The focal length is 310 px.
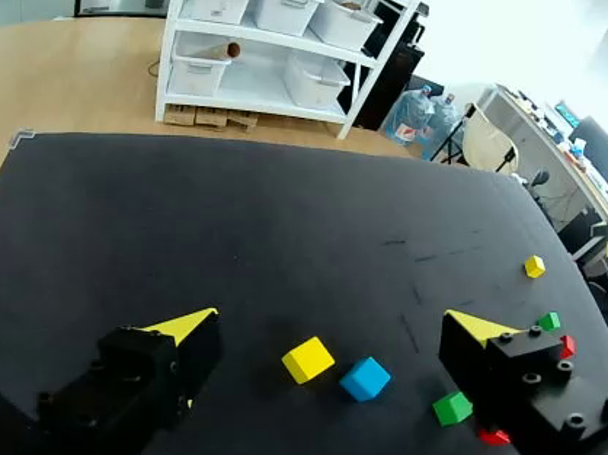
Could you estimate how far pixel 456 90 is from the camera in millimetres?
2224

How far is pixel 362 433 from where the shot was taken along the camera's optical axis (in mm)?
239

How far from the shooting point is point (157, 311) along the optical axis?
0.249m

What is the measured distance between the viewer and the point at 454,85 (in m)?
2.176

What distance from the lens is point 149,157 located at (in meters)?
0.347

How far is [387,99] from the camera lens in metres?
1.869

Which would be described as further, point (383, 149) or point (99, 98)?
point (383, 149)

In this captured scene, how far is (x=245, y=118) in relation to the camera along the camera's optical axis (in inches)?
62.15

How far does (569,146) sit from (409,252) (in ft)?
8.306

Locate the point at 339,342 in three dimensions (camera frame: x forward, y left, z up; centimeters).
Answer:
(29.5, -3.4, -11.7)

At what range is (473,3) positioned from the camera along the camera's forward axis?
156.1cm

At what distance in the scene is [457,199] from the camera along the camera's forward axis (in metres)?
0.546

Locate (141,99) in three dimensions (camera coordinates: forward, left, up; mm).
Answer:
(1471, 949, 706)

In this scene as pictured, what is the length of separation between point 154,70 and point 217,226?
74.87 inches

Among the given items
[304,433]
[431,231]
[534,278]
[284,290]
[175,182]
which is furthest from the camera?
[534,278]

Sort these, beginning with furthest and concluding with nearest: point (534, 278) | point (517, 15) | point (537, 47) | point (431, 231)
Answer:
point (537, 47), point (517, 15), point (534, 278), point (431, 231)

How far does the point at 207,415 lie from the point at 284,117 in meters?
1.788

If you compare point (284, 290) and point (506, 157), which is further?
point (506, 157)

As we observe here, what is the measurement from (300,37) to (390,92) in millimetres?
821

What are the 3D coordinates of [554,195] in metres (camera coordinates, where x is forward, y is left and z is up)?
(2.213, -2.405, 0.258)

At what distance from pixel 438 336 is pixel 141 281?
33.6 centimetres

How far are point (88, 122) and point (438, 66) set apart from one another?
2449 mm

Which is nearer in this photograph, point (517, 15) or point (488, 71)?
point (517, 15)
